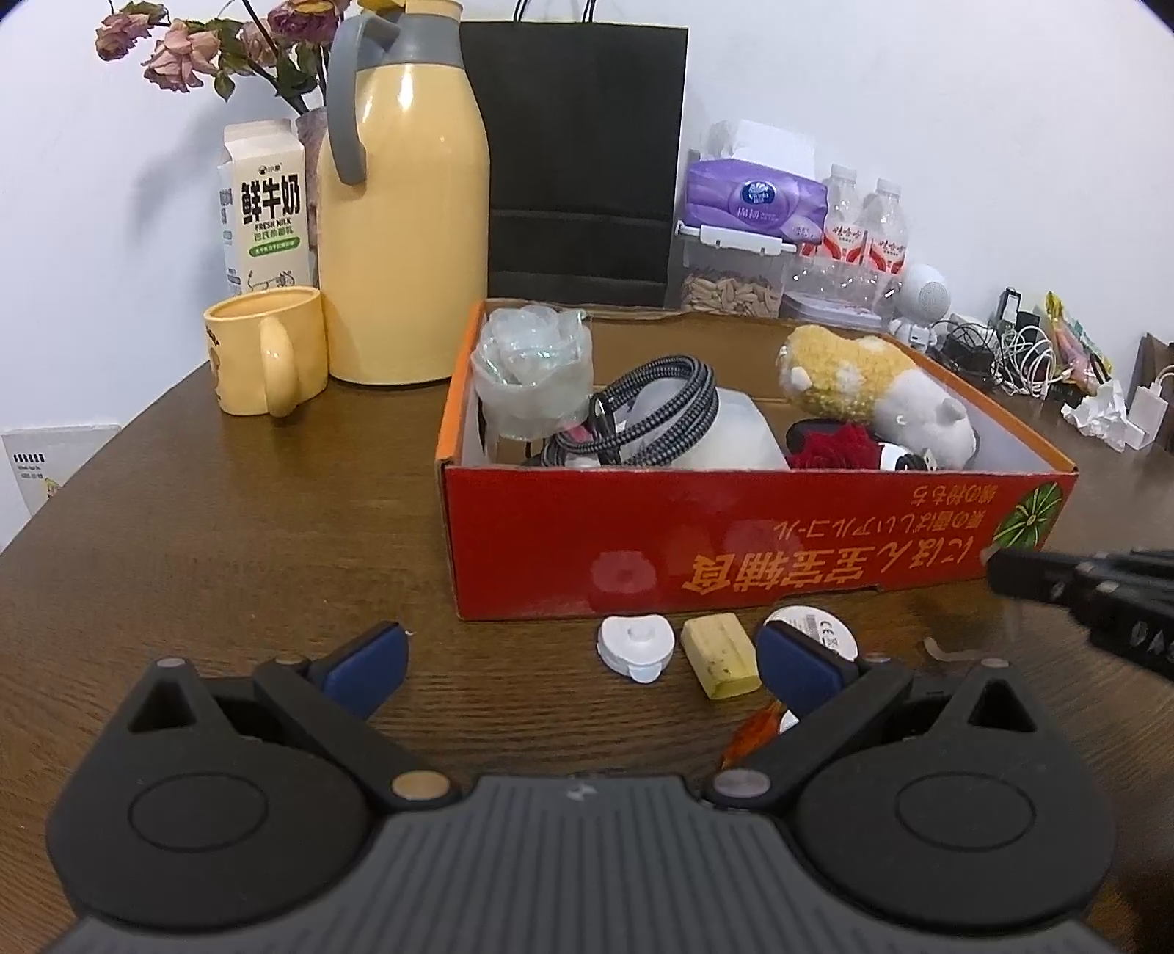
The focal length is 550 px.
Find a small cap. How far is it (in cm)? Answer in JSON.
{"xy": [635, 646], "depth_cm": 18.9}
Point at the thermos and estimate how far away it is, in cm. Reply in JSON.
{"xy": [403, 213], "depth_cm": 33.1}
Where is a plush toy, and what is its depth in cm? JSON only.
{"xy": [873, 396], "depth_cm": 29.9}
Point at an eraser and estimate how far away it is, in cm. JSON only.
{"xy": [720, 654], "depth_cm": 18.5}
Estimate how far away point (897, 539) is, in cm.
20.8
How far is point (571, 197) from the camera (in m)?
0.460
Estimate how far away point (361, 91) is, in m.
0.287
